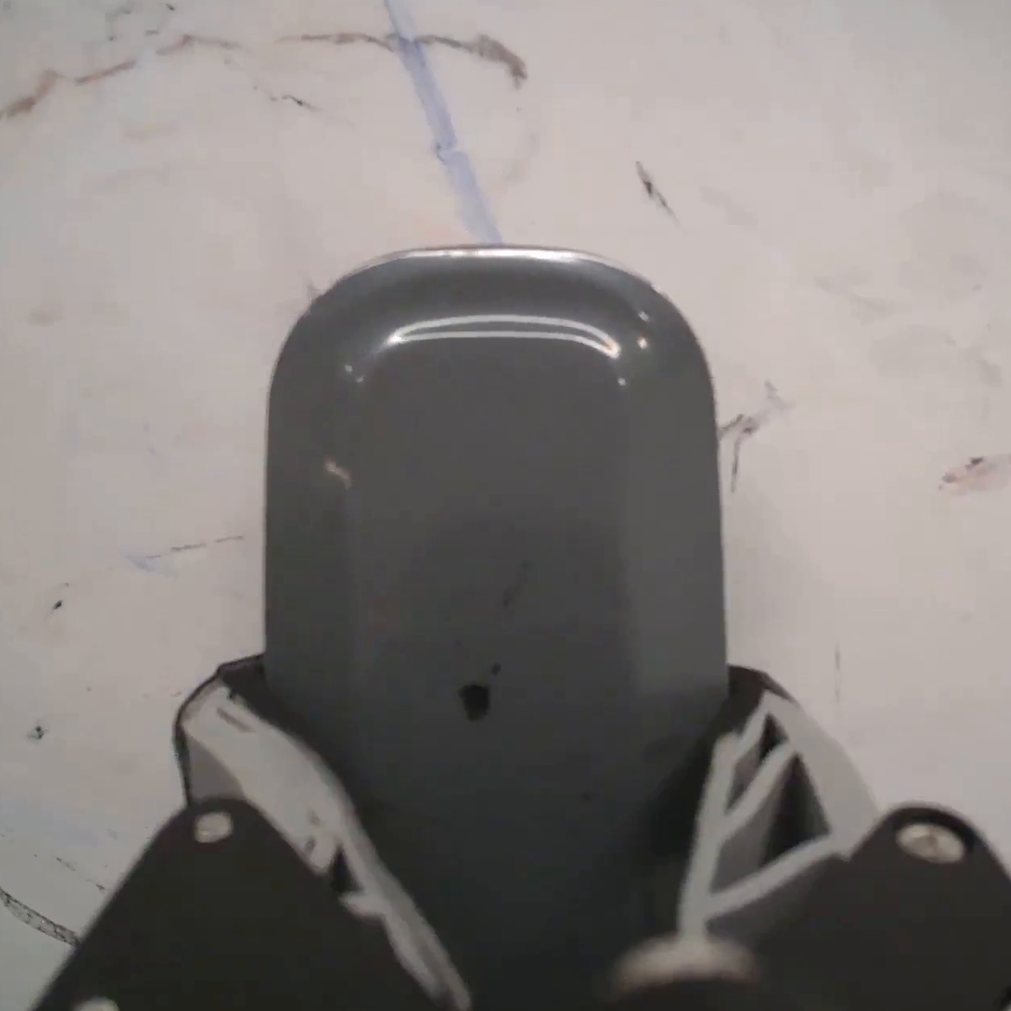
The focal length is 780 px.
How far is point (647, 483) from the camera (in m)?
0.096
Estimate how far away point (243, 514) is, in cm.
12.9
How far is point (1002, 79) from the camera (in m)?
0.124
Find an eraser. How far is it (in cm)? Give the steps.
Position in the image: (493, 483)
Edges: (494, 248), (494, 980)
Size in pixels = 980 - 248 = 732 px
Real size ≈ 9.2 cm
Distance from the camera = focal length · real size / size in pixels = 780 · 9.2 / 732 = 9.8 cm
